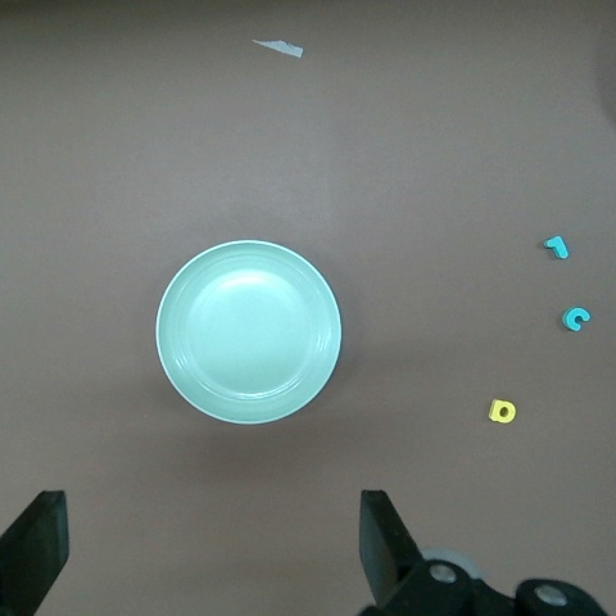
Gripper-frame vertical error to the green plate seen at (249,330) (cm)? Roughly is fine.
Answer:
1 centimetre up.
How far forward of the tool tip is the green plate, along the tool axis (cm)? Roughly is fine.
Answer:
38 centimetres.
Which way must you shift to be aligned with the green plate: left or right?
Answer:
Right.
